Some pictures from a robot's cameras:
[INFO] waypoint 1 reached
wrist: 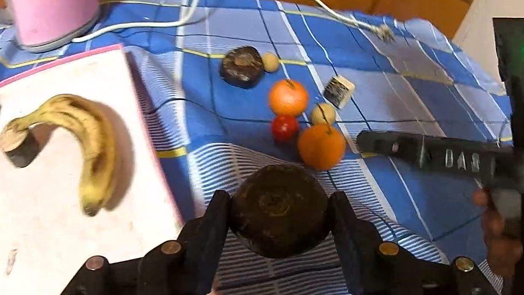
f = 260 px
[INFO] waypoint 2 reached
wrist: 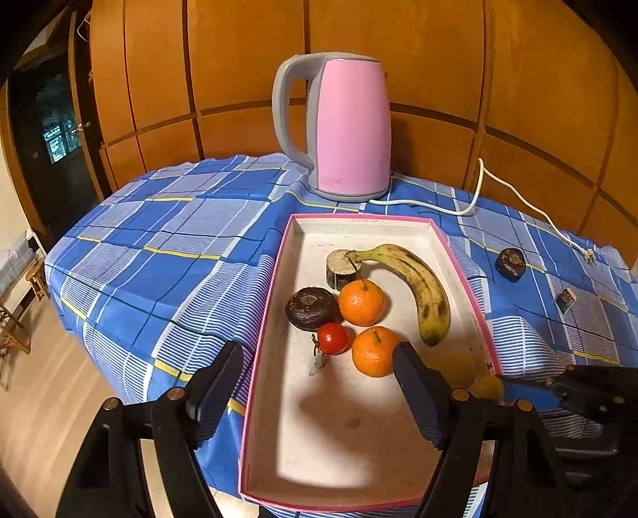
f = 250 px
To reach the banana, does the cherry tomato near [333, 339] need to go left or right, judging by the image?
right
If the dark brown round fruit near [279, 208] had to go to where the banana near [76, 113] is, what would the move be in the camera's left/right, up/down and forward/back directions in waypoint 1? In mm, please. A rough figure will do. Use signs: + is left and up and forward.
[157, 43, 58]
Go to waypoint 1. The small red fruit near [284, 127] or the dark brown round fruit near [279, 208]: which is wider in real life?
dark brown round fruit
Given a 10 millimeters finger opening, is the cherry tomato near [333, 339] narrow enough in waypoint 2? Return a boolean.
false
